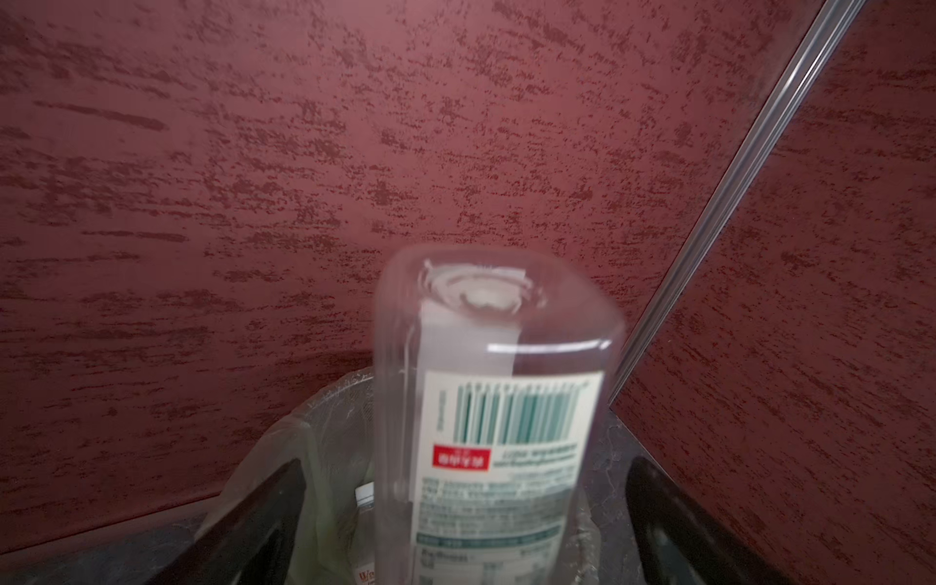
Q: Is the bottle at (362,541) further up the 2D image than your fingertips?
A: no
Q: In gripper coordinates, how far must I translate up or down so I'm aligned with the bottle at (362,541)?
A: down: 32 cm
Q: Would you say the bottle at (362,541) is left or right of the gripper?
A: left
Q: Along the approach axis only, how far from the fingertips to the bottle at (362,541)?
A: approximately 16 cm
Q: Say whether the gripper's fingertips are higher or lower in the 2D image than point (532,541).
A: higher
